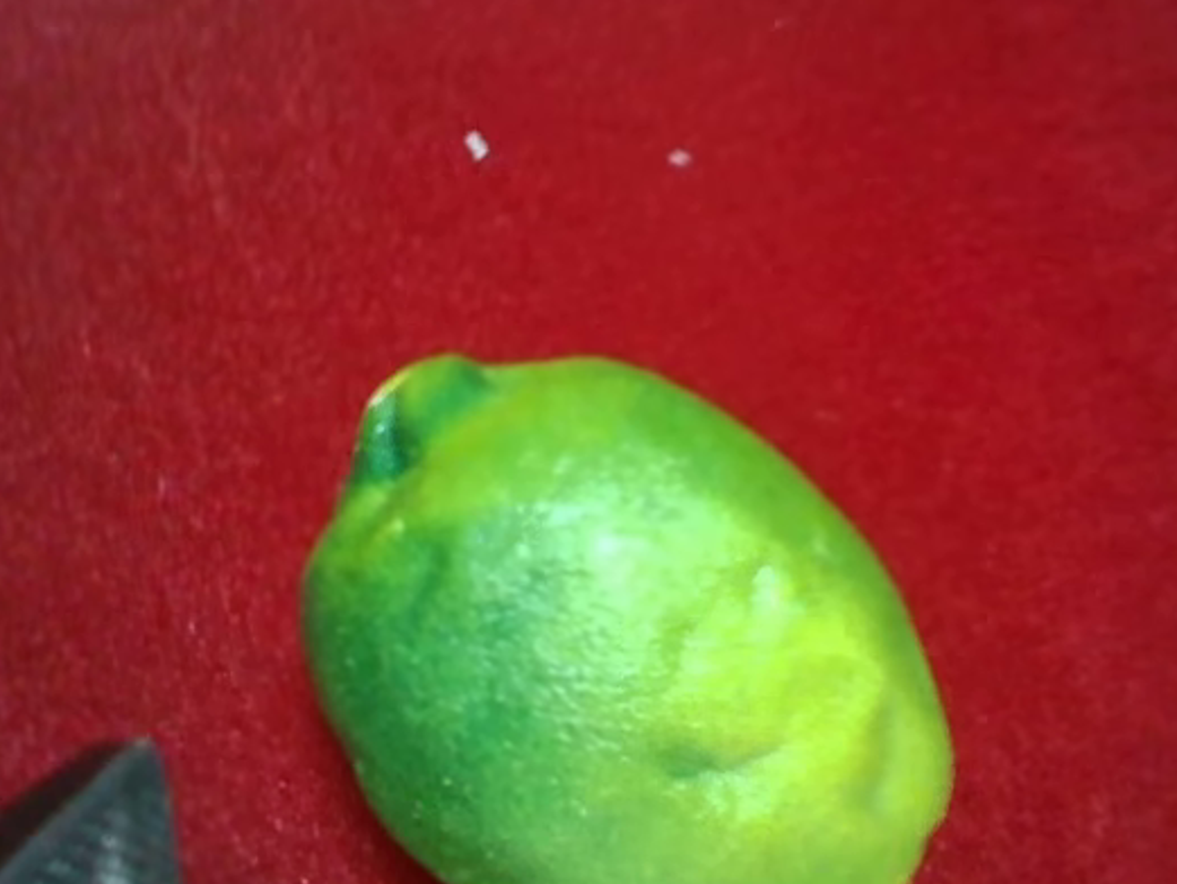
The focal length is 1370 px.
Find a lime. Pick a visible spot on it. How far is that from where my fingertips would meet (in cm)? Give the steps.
Where the fingertips would meet: at (723, 783), depth ≈ 12.0 cm
Lime: at (624, 668), depth ≈ 13.3 cm
Ahead = object depth - fingertip depth = 13.3 - 12.0 = 1.3 cm
Right of the fingertips ≈ -0.9 cm
Down from the fingertips ≈ -0.8 cm
Straight-line distance = √(ahead² + right² + down²) = √(1.3² + (-0.9)² + (-0.8)²) = 1.8 cm
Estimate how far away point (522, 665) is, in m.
0.133
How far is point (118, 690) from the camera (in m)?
0.179
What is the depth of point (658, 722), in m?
0.133
